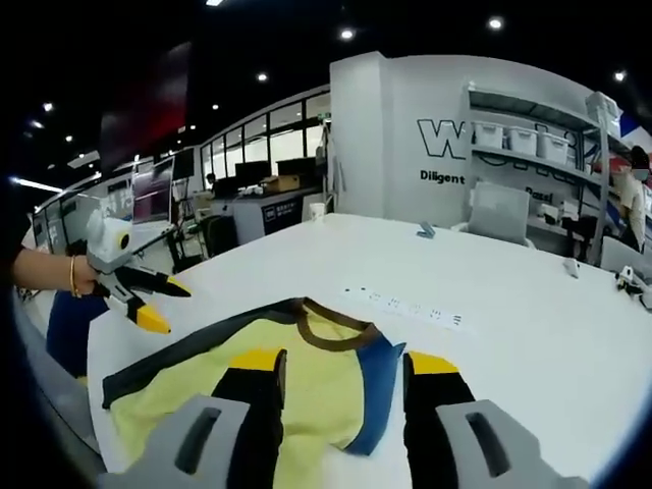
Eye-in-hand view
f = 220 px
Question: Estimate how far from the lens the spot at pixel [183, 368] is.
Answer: Its depth is about 23.8 centimetres.

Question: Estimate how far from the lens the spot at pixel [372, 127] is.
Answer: Its depth is about 229.0 centimetres.

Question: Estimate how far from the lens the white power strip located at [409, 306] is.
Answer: Its depth is about 39.3 centimetres.

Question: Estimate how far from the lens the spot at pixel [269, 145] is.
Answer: Its depth is about 420.7 centimetres.

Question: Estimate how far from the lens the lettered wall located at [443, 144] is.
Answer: Its depth is about 207.5 centimetres.

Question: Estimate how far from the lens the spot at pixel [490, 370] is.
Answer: Its depth is about 22.2 centimetres.

